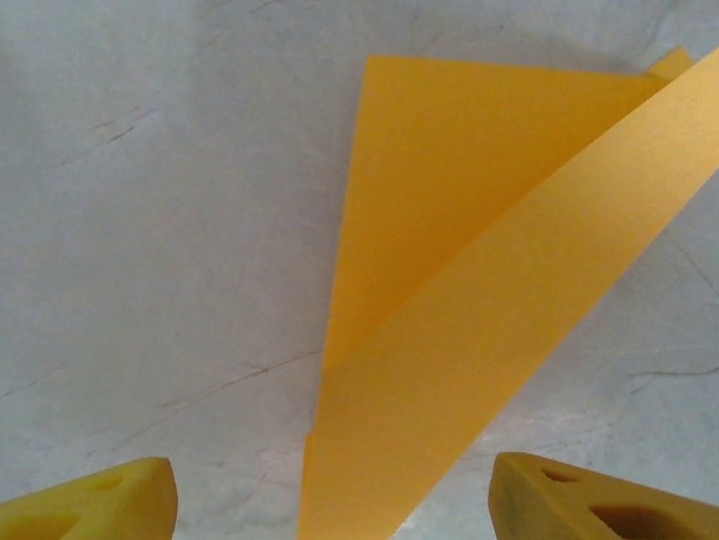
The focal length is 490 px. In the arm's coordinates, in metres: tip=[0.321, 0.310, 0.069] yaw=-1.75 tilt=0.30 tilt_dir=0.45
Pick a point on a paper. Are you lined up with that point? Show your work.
Paper: at (479, 253)
Spot straight below the gripper: (363, 378)
Offset right in the picture ≈ 0.028 m
Offset up in the picture ≈ 0.042 m
Picture right, in the arm's axes = (cos(yaw), sin(yaw)) = (cos(-1.75), sin(-1.75)) = (-0.178, -0.984)
Picture up, in the arm's axes = (-sin(yaw), cos(yaw)) = (0.984, -0.178)
Move = offset right * picture right + offset up * picture up = 0.028 * (-0.178, -0.984) + 0.042 * (0.984, -0.178) = (0.036, -0.035) m
Goal = tip + move = (0.321, 0.310) + (0.036, -0.035) = (0.357, 0.275) m
Length of the move = sqrt(0.036^2 + (-0.035)^2) = 0.050 m
Lined up (within 0.02 m)? 0.050 >= 0.02, so no
